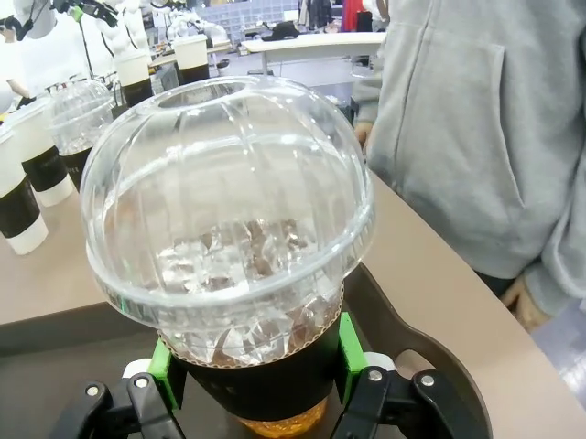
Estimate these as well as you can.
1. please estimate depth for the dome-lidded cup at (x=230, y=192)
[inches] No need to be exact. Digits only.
3
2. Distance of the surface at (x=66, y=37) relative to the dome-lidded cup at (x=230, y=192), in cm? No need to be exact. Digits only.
279
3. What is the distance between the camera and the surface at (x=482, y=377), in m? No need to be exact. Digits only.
0.18
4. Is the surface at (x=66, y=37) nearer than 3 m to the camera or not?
yes
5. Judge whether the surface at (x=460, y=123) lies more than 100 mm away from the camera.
yes
